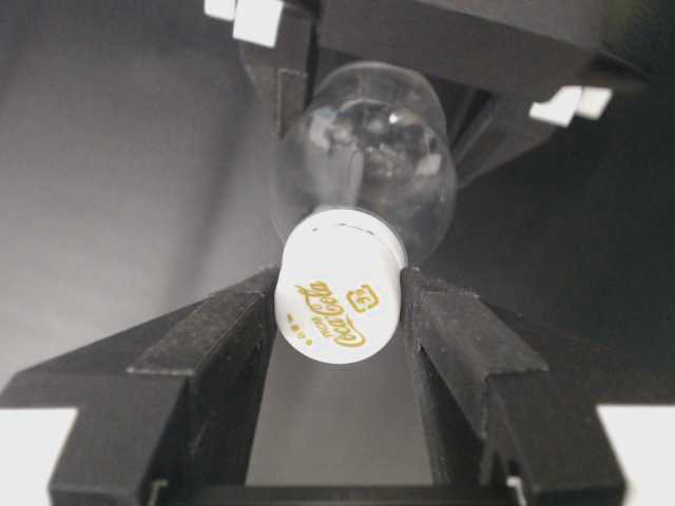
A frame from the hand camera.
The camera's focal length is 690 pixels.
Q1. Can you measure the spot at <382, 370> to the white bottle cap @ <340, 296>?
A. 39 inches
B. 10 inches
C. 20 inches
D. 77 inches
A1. B

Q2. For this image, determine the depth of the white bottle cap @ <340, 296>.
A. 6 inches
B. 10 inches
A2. A

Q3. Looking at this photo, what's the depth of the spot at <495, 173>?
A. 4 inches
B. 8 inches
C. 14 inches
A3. C

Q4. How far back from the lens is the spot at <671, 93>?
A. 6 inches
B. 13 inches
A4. B

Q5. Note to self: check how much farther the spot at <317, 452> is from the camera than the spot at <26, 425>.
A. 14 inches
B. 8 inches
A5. A

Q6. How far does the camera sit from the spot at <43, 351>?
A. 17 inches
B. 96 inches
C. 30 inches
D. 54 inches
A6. A

